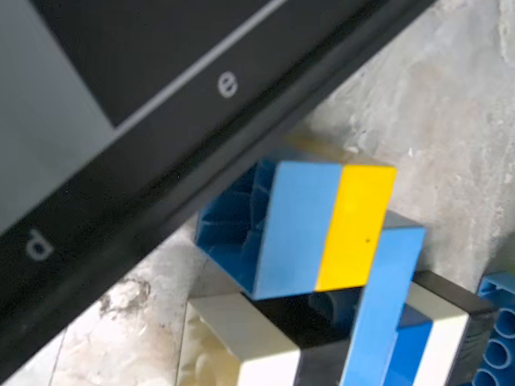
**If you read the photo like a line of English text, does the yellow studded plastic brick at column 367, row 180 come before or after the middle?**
After.

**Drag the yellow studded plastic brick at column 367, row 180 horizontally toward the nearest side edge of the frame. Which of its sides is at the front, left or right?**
Right.

